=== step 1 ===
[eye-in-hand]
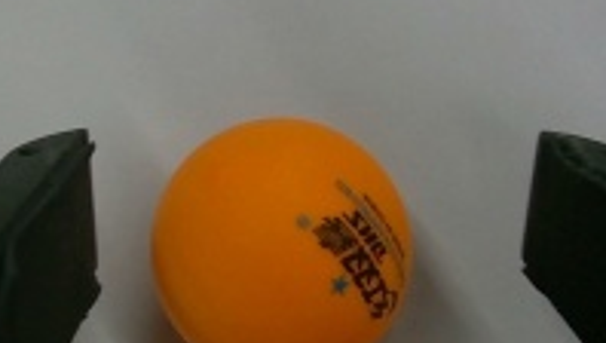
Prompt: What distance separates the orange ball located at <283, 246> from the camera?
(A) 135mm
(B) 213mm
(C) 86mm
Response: (C) 86mm

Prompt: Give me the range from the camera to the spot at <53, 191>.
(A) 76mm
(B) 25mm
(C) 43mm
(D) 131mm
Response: (A) 76mm

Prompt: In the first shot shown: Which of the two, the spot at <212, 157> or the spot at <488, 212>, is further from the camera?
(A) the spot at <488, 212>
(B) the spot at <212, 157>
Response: (A) the spot at <488, 212>

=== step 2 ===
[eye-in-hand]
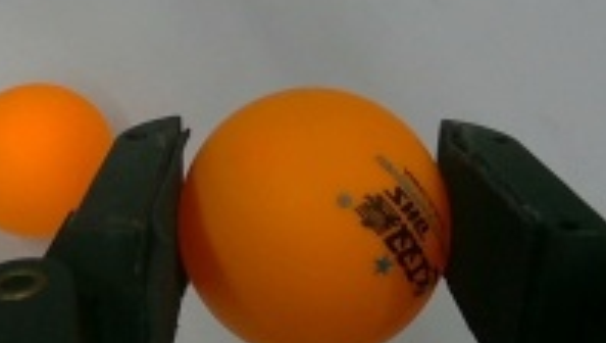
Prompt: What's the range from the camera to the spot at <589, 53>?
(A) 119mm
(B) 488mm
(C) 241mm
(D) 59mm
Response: (C) 241mm

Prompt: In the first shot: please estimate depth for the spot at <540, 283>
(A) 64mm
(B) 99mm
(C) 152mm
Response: (B) 99mm

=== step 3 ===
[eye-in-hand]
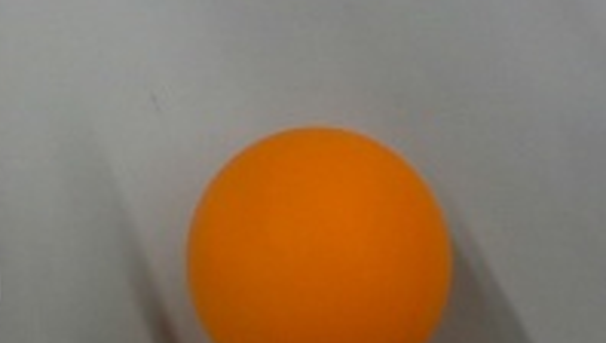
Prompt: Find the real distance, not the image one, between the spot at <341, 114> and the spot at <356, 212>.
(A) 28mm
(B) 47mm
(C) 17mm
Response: (B) 47mm

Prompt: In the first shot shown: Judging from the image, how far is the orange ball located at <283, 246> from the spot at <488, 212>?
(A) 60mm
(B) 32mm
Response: (A) 60mm

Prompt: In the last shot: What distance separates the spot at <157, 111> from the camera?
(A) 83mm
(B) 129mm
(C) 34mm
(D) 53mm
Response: (B) 129mm

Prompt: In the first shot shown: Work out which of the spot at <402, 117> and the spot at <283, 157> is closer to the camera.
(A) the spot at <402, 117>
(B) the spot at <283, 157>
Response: (B) the spot at <283, 157>

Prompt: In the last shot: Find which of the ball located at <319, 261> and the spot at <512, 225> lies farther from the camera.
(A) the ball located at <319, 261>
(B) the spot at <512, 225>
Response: (B) the spot at <512, 225>

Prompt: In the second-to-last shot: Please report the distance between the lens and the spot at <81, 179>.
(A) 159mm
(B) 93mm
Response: (A) 159mm

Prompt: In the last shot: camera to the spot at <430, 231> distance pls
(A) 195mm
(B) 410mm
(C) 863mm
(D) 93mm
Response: (D) 93mm

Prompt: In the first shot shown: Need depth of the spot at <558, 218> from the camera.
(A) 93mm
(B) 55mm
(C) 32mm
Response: (A) 93mm

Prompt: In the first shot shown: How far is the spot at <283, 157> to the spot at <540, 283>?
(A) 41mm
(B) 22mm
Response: (A) 41mm

